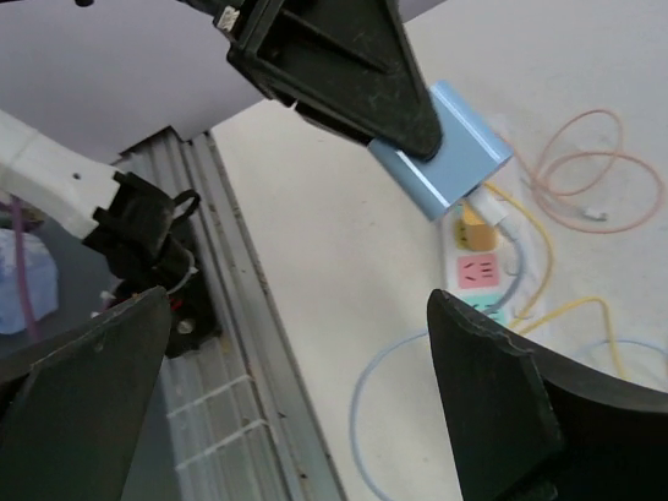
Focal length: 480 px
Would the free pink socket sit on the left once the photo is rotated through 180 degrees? Yes.
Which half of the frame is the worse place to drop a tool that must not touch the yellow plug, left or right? Right.
